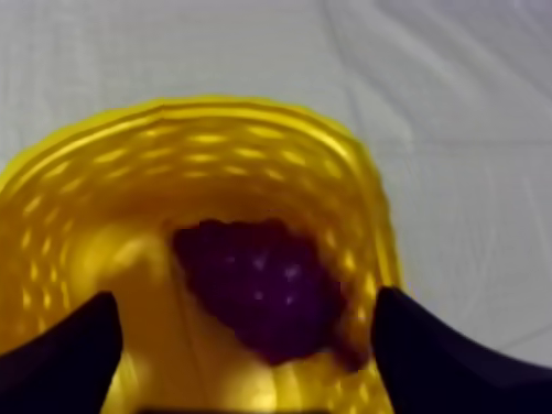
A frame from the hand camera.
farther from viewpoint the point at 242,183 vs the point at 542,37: the point at 542,37
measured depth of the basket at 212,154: 0.223 metres
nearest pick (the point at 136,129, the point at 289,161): the point at 136,129
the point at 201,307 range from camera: 0.252 metres
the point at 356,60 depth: 0.315 metres
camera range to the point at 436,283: 0.294 metres
